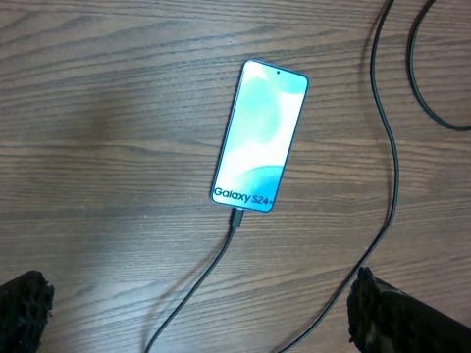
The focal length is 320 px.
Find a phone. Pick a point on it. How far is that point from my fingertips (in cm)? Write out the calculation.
Where the fingertips would meet: at (200, 289), depth ~ 9.5 cm
Phone: at (272, 92), depth ~ 34.0 cm
Ahead = object depth - fingertip depth = 34.0 - 9.5 = 24.5 cm
Right of the fingertips ~ 7.4 cm
Down from the fingertips ~ -12.4 cm
Total distance = sqrt(ahead**2 + right**2 + down**2) = sqrt(24.5**2 + 7.4**2 + (-12.4)**2) = 28.4 cm
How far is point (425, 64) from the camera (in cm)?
37.3
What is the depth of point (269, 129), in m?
0.35
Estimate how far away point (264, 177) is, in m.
0.36
